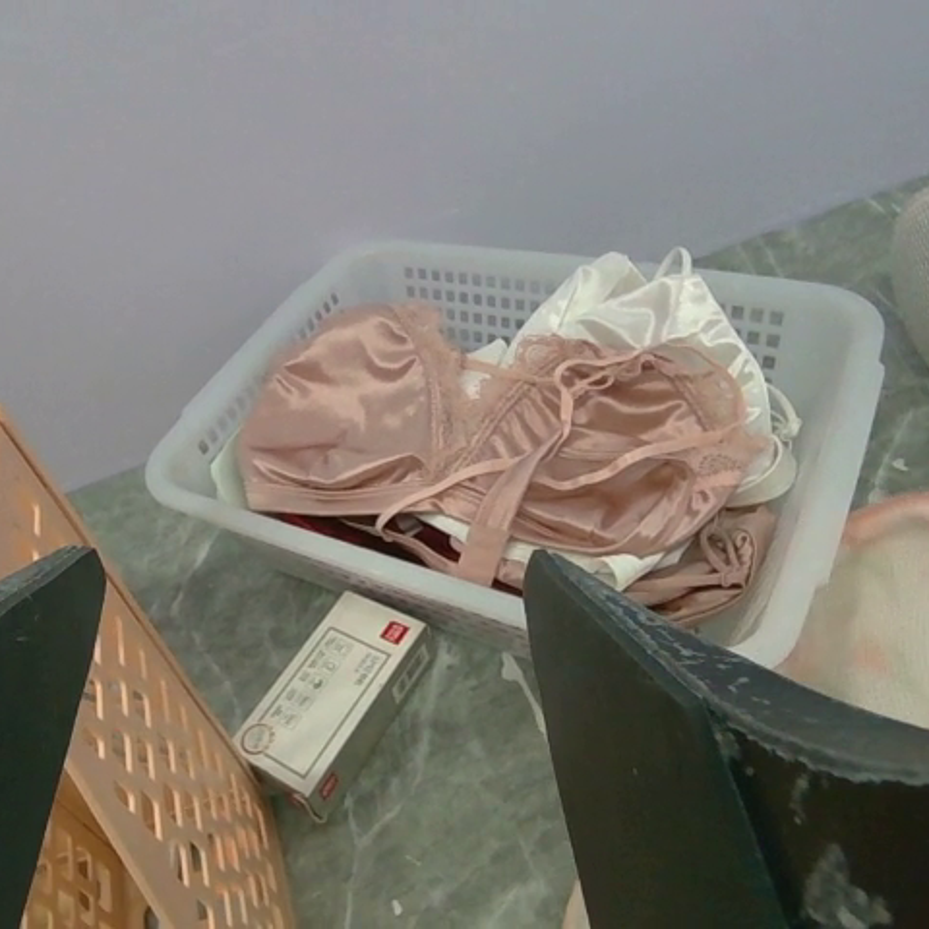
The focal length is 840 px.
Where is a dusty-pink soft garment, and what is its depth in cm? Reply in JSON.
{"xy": [589, 459], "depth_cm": 42.6}
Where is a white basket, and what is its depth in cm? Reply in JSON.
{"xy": [809, 328], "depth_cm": 45.1}
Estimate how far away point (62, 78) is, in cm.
49.0
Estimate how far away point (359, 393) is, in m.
0.503
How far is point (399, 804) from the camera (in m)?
0.419
